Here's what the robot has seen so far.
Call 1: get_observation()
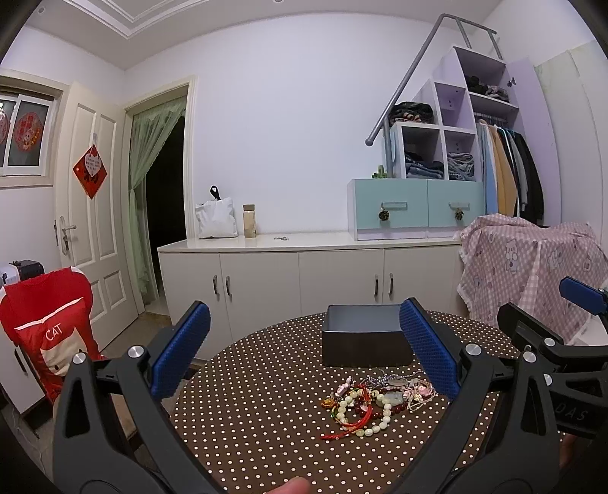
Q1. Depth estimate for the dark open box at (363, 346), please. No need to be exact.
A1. 30 centimeters.

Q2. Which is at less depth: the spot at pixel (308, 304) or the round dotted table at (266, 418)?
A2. The round dotted table at (266, 418).

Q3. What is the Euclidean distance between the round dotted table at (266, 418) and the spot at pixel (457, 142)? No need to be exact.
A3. 149 centimeters.

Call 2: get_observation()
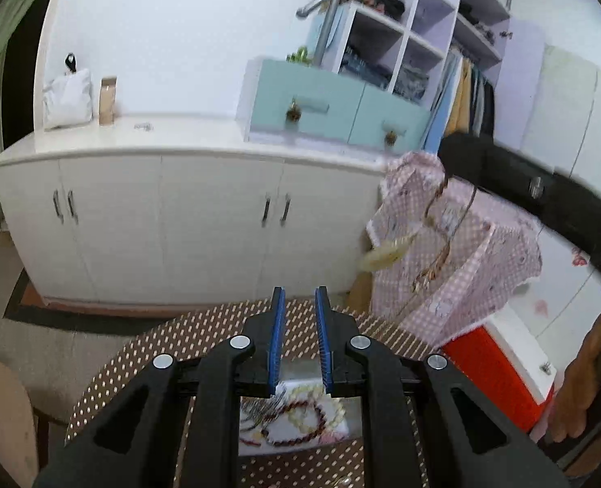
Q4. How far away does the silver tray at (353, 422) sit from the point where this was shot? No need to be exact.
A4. 22 centimeters.

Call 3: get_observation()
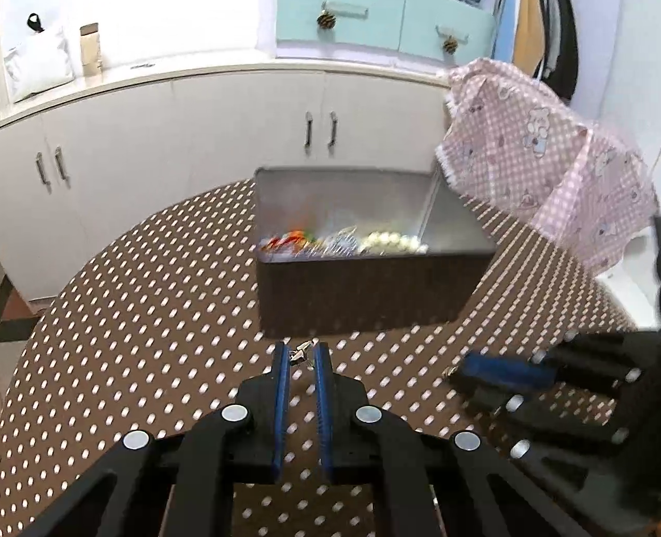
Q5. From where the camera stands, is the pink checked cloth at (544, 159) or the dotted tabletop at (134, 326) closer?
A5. The dotted tabletop.

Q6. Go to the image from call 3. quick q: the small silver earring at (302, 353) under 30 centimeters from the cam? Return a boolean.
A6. True

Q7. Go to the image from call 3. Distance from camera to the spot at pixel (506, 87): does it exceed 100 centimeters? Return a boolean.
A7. False

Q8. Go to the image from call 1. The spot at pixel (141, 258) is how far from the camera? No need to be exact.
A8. 186 centimeters.

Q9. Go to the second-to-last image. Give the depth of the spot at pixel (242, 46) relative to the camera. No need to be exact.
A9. 79 centimeters.

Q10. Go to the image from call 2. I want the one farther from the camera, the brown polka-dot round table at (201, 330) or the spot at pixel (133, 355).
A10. The brown polka-dot round table at (201, 330).

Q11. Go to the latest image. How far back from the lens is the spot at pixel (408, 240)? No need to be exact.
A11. 27 centimeters.

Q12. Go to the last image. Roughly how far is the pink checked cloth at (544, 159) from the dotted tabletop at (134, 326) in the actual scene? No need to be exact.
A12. 84 centimeters.

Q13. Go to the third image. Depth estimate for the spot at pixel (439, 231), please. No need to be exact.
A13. 24 centimeters.

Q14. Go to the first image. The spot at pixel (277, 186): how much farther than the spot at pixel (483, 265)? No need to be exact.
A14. 60 centimeters.

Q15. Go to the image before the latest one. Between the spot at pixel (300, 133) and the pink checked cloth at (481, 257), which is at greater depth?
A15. The spot at pixel (300, 133).

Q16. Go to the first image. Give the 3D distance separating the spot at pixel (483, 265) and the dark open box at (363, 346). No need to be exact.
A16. 88 centimeters.

